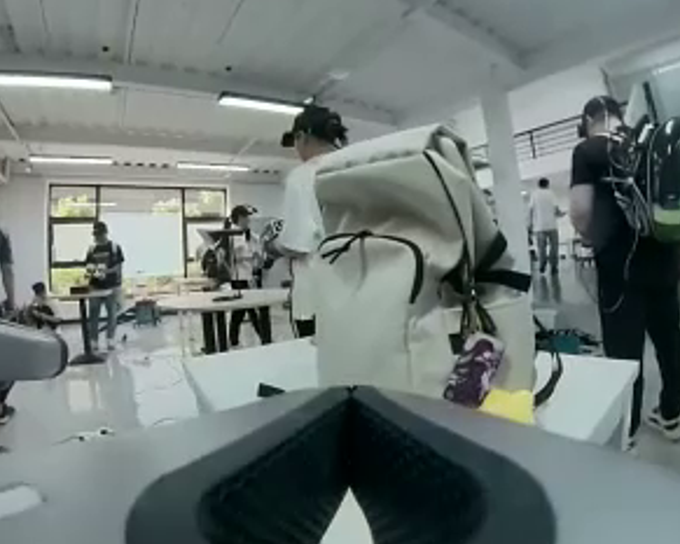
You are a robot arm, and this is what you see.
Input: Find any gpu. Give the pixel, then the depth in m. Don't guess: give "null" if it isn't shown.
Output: null
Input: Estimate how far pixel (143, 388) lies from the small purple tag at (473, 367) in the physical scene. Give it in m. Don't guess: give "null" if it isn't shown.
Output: About 3.04 meters
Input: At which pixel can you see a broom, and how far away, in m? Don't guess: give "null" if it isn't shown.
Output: null
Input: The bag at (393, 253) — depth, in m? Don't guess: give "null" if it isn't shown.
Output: About 0.46 meters
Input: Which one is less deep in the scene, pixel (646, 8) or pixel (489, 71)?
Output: Pixel (646, 8)
